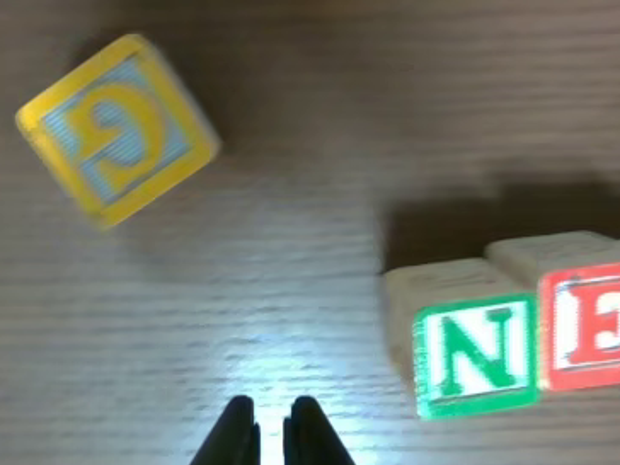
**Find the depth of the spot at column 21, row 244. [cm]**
Approximately 14.2 cm.

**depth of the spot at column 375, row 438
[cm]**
Around 16.6 cm.

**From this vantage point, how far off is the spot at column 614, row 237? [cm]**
It's about 16.2 cm away.

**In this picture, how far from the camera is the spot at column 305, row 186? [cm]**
14.8 cm.

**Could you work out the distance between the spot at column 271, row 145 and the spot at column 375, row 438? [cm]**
approx 9.2 cm

